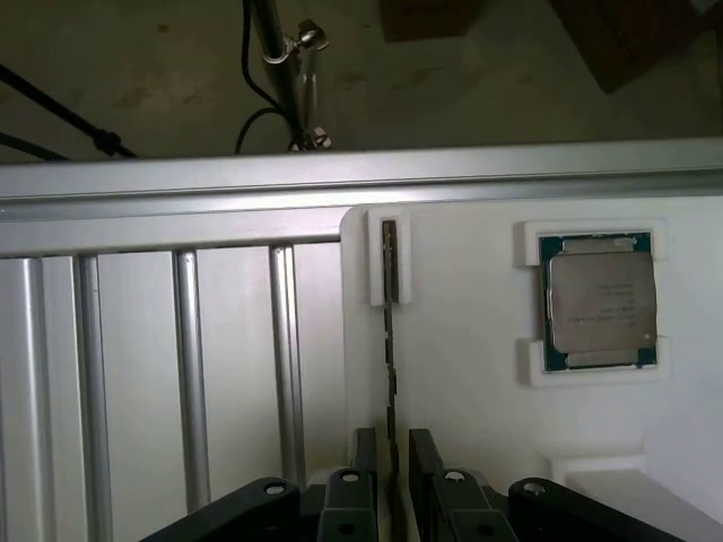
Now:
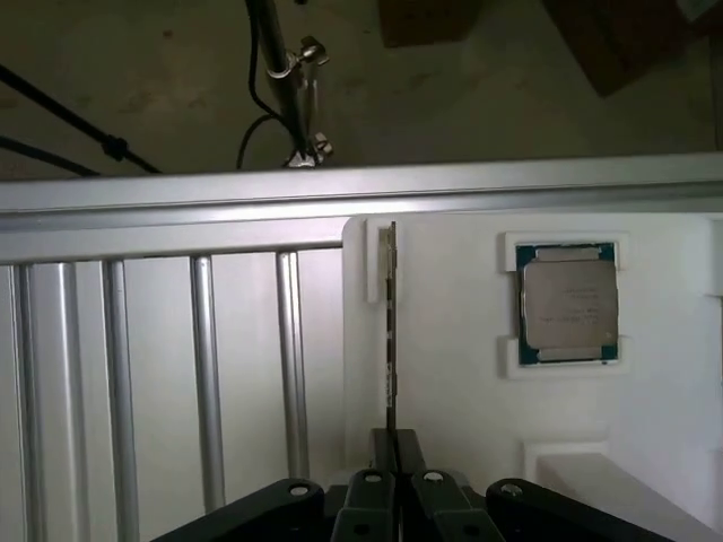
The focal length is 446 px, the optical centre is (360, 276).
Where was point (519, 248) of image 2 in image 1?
[542, 240]
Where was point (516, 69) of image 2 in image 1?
[519, 64]
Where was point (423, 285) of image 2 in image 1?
[434, 281]
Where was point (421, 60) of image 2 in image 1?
[422, 55]
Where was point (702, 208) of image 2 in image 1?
out of view
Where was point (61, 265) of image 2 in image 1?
[26, 261]
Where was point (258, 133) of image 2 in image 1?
[255, 128]
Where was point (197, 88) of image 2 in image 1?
[193, 84]
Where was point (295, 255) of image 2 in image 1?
[291, 250]
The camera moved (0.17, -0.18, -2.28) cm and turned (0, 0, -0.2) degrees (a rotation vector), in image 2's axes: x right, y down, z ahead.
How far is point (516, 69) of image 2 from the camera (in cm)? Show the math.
In image 1: (519, 64)
Lens distortion: small
Without the rotation = (519, 64) rotated by (0, 0, 0.2) degrees = (520, 65)
Shift in x = 520 - 516 = 4 px, too small to triangulate
Estimated depth ≈ 110.3 cm
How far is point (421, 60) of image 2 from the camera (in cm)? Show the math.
In image 1: (422, 55)
Lens distortion: small
Without the rotation = (422, 55) rotated by (0, 0, 0.2) degrees = (423, 55)
Shift in y = 55 - 60 = -5 px, too small to triangulate
Estimated depth ≈ 109.2 cm
